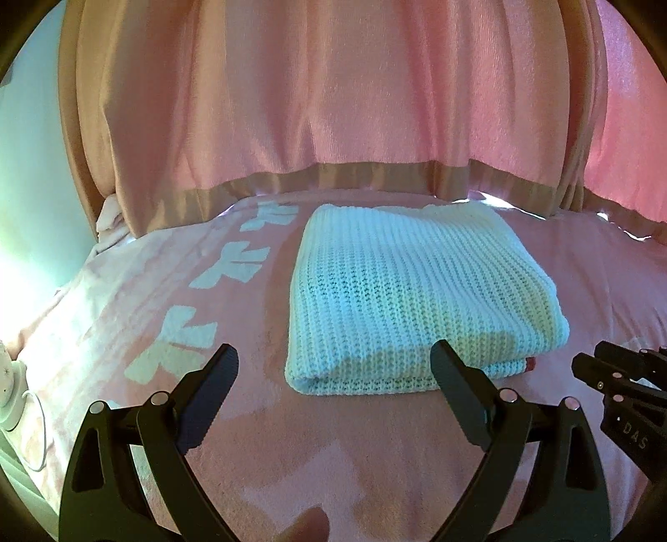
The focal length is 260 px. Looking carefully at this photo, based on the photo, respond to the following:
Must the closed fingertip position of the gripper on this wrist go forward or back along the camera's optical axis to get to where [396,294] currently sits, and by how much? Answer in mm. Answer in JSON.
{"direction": "forward", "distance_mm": 64}

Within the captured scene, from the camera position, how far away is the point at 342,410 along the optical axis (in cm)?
18.4

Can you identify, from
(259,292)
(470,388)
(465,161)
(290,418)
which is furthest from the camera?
(465,161)

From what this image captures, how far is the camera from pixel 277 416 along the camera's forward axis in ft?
0.591

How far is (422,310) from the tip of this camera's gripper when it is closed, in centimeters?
8.4

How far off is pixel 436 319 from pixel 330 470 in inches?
5.32

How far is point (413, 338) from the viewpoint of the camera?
0.171 meters

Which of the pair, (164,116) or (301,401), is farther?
(164,116)

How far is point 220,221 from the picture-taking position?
470 millimetres

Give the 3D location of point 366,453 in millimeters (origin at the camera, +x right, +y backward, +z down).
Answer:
(26, -153, 134)

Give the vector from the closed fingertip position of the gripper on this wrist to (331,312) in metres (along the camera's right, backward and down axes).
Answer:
(0.001, -0.069, -0.002)

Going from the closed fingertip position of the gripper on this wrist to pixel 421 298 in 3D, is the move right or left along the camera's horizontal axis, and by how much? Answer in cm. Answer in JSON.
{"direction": "right", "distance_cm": 6.9}

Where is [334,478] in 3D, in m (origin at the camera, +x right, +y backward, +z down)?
(0.003, -0.138, 0.147)

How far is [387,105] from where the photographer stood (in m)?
0.367

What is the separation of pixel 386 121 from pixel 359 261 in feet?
1.006

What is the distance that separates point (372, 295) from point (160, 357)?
229mm

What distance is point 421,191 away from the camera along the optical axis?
48.4 centimetres

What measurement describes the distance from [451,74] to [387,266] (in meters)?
0.368

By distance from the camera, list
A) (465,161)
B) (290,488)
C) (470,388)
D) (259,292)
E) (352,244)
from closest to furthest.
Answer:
1. (470,388)
2. (290,488)
3. (352,244)
4. (259,292)
5. (465,161)

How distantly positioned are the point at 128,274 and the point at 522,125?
753 mm

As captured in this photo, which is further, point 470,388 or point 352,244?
point 352,244

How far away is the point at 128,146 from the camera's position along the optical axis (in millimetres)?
303

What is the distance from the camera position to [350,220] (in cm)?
28.8

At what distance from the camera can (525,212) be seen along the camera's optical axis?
0.421 meters

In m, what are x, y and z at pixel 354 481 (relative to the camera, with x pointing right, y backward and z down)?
(0.017, -0.135, 0.148)

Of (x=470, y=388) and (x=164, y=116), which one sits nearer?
(x=470, y=388)

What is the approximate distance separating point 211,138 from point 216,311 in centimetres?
30.2
